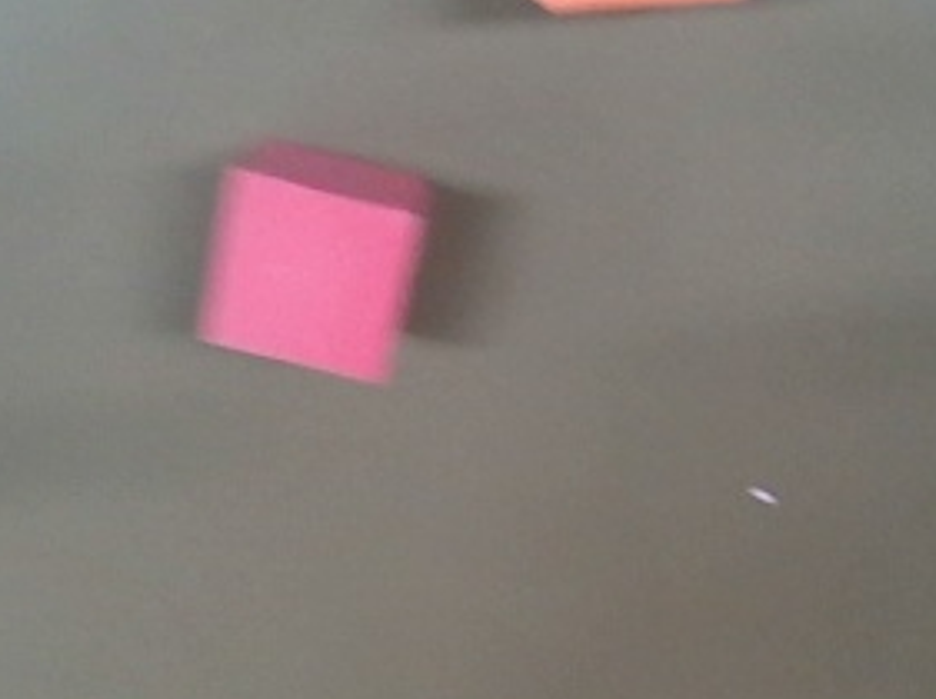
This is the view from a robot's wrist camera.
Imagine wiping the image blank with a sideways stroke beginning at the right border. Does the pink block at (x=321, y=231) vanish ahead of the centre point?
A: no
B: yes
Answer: A
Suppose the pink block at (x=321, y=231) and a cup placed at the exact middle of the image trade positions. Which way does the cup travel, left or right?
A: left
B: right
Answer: A
